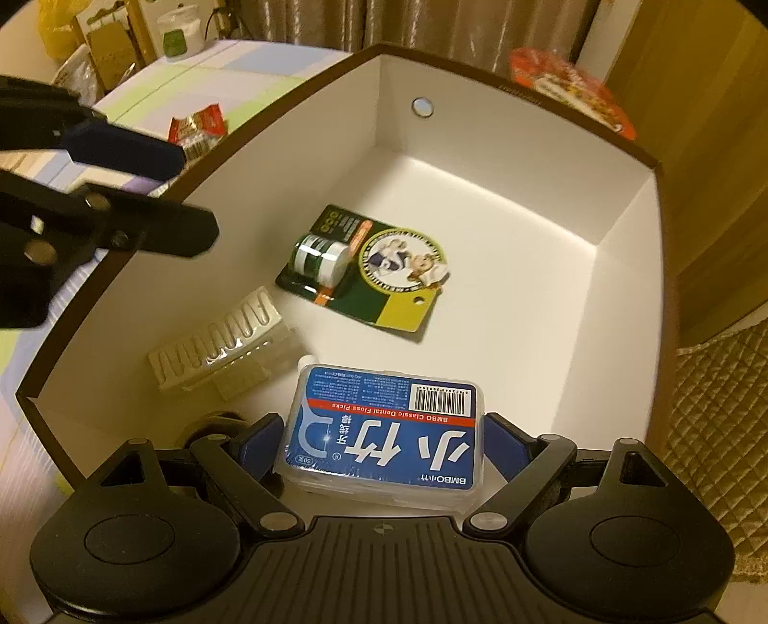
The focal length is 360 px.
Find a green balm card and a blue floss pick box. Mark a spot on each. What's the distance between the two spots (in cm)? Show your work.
Green balm card: at (366, 269), depth: about 26.0 cm
Blue floss pick box: at (385, 431), depth: about 12.9 cm
Offset across the image: about 8.4 cm
Depth offset = 26.0 - 12.9 = 13.1 cm
Straight-line distance = sqrt(offset across the image^2 + depth offset^2) = sqrt(8.4^2 + 13.1^2) = 15.6 cm
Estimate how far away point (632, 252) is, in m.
0.202
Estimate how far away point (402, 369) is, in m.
0.234
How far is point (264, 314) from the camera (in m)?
0.192
